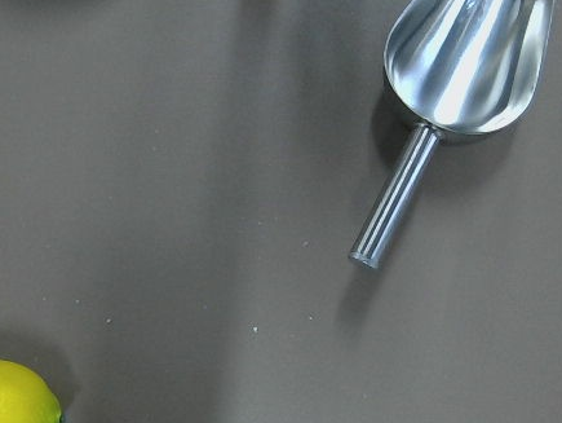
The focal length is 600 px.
The point at [217, 97] sits 418 millimeters from the camera.
The point at [308, 100] sits 417 millimeters from the camera.
The point at [220, 38] sits 425 millimeters from the camera.
The point at [129, 329] sits 394 millimeters from the camera.
The point at [180, 96] sits 418 millimeters from the camera.
The point at [158, 269] sits 400 millimeters from the camera.
The camera sees the point at [115, 386] at a depth of 388 millimeters.
